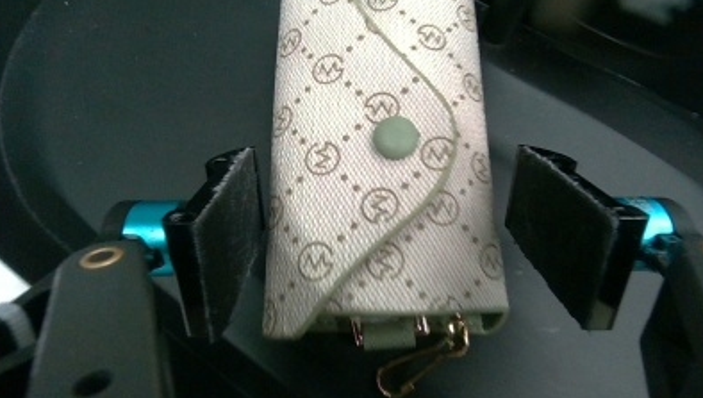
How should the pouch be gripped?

Gently, by its two long sides.

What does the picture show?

A beige patterned pouch with a green snap and a metal clasp lies on a dark surface between two black gripper jaws.

How far off is the beige patterned key pouch seen at [379, 150] from whoever took this picture?

Roughly 91 millimetres.

Let me check the distance from the surface at [661, 43] to the point seen at [102, 88].

Just about 182 millimetres.

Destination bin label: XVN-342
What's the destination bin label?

The destination bin label is XVN-342.

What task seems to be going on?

Picking up or placing a pouch.

